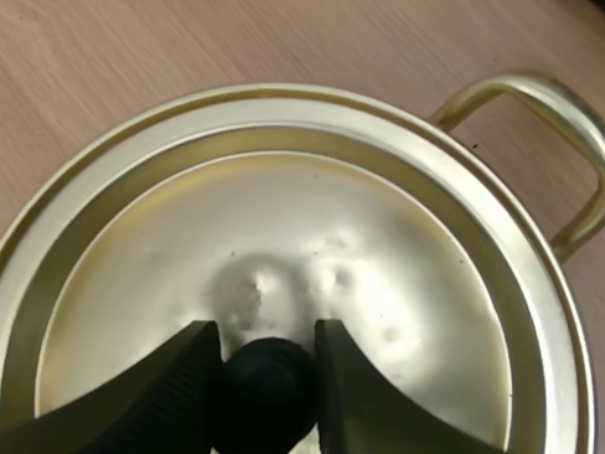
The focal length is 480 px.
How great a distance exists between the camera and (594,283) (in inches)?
7.80

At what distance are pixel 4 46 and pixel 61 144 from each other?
0.200 ft

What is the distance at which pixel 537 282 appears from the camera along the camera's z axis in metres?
0.131

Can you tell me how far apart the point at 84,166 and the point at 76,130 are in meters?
0.100

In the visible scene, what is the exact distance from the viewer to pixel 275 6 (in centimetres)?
22.9

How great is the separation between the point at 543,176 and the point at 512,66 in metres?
0.053

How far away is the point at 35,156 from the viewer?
0.743 feet

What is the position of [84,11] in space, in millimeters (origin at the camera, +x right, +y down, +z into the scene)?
(-107, -106, 236)

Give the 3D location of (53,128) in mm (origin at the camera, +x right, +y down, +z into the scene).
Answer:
(-116, -46, 228)

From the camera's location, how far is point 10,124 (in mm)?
230

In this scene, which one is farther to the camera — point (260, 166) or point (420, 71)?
point (420, 71)

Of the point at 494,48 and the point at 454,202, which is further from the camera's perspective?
the point at 494,48

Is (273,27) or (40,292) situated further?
(273,27)

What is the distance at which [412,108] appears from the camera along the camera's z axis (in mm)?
216

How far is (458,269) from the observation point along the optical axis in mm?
142

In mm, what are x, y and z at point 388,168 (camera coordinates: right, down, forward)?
(26, -18, 142)

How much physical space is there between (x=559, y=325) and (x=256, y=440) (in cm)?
8.6

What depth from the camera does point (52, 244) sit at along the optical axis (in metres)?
0.143

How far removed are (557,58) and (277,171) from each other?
6.04 inches

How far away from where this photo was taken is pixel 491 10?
0.724 feet

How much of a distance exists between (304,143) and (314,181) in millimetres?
12
